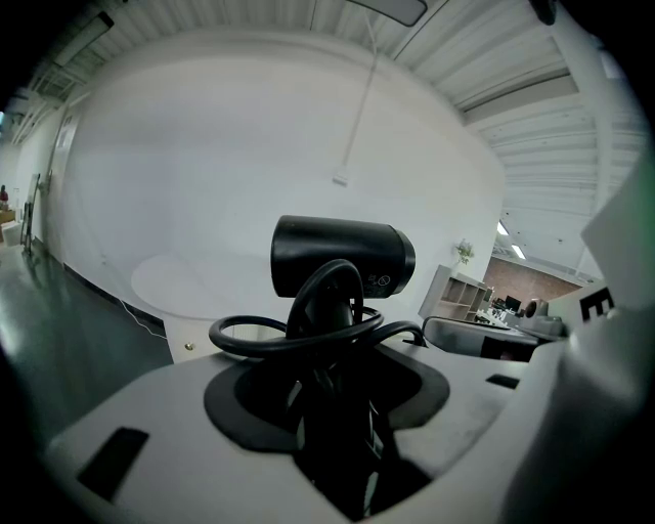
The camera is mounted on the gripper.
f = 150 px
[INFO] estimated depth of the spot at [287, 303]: 948 mm
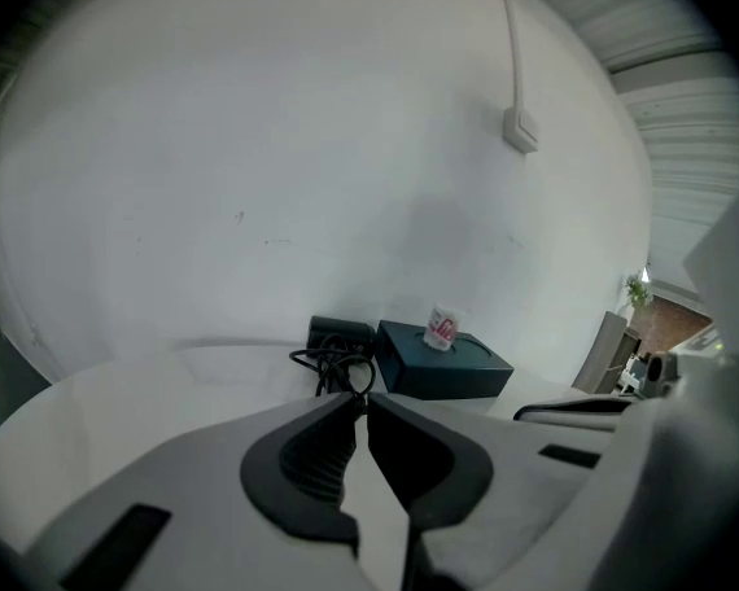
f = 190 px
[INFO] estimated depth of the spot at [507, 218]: 372 mm
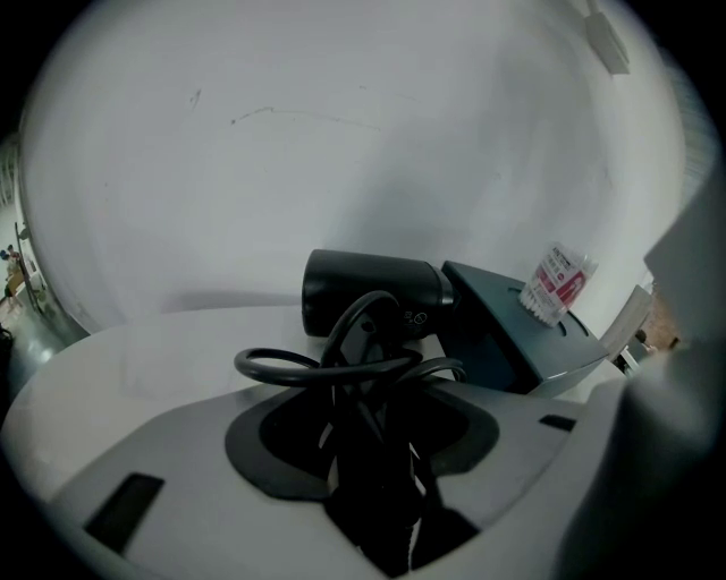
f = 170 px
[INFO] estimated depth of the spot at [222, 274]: 171 mm
